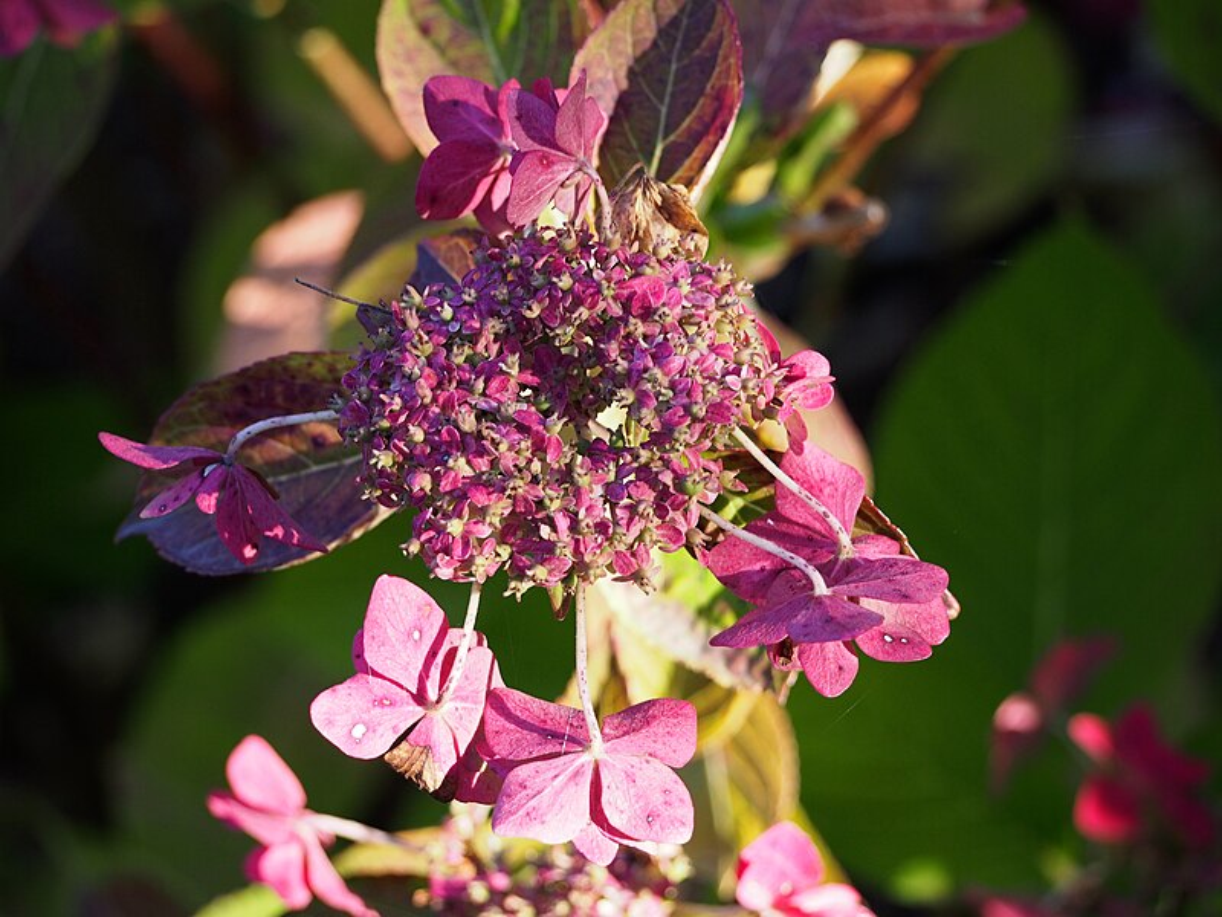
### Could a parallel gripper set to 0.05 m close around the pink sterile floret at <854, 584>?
yes

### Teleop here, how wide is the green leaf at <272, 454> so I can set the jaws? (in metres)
0.04 m

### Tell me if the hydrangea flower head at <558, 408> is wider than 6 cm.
no

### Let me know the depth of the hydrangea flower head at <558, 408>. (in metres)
0.24 m

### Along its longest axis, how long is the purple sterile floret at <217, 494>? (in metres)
0.03 m

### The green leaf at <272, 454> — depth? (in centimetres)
28 cm

